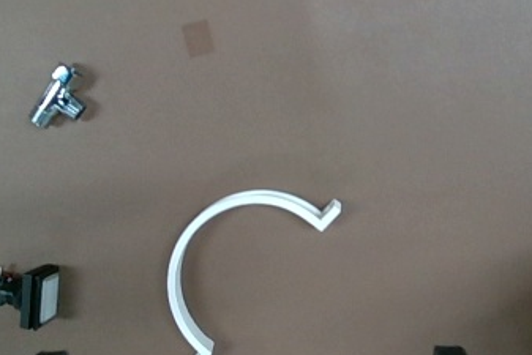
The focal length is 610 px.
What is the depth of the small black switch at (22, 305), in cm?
54.3
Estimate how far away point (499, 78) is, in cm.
54.7
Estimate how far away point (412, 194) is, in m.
0.555
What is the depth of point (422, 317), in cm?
56.2
